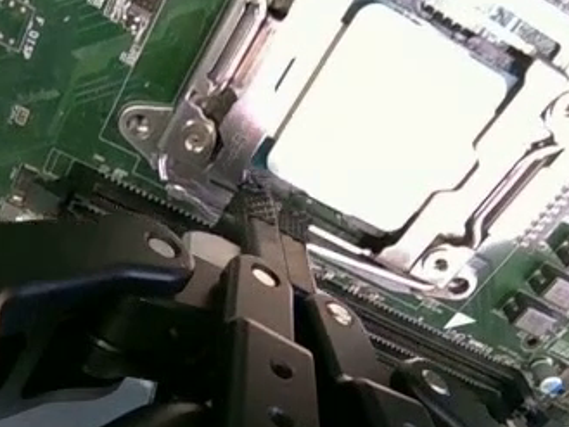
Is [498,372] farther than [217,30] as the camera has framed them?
Yes

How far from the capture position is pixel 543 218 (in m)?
0.18

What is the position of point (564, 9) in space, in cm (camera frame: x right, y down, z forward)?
(5.8, -4.2, 15.5)

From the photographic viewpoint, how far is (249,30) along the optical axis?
146mm

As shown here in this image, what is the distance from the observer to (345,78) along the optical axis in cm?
15.1

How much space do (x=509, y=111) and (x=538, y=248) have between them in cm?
4.4

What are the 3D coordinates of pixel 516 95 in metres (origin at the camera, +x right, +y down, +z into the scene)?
(0.049, -0.025, 0.157)

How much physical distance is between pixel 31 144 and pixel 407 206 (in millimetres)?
90

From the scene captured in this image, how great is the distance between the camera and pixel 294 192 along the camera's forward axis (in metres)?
0.17

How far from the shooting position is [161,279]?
0.10 m

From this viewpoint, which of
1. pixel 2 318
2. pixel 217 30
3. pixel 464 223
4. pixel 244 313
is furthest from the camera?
pixel 464 223

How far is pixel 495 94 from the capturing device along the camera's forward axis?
156 millimetres

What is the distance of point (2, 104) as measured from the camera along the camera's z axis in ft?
0.51

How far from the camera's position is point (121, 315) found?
4.03 inches

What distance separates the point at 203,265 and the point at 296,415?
4.6 centimetres

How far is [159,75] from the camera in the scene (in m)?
0.15

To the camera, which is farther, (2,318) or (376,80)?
(376,80)

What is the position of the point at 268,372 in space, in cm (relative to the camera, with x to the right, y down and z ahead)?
(-0.2, 2.1, 9.0)

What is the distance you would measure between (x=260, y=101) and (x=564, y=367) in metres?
0.12

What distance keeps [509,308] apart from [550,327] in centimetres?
1.7

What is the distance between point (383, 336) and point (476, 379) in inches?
1.31

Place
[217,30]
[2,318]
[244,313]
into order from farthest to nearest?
[217,30]
[244,313]
[2,318]

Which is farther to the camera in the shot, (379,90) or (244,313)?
(379,90)
